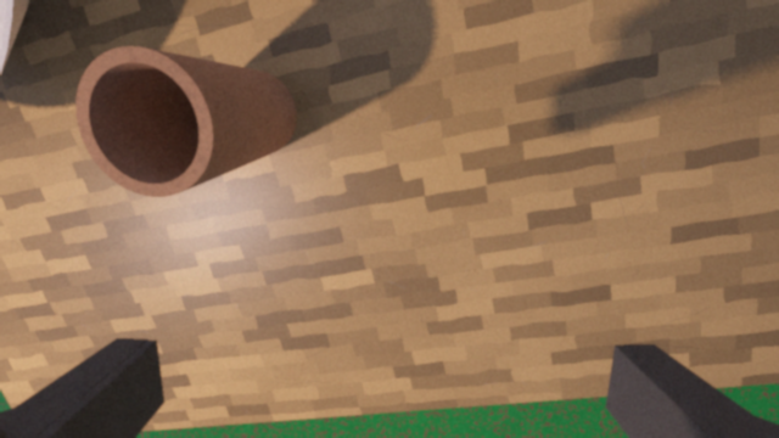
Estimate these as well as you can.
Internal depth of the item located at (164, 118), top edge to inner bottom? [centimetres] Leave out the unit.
7
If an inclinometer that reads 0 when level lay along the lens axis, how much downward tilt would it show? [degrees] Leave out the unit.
71
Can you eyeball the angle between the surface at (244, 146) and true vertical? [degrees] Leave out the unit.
2
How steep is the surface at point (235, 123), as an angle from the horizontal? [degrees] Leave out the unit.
88
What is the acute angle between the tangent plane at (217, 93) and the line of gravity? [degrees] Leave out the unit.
1
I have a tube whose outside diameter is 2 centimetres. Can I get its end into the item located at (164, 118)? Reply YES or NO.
YES
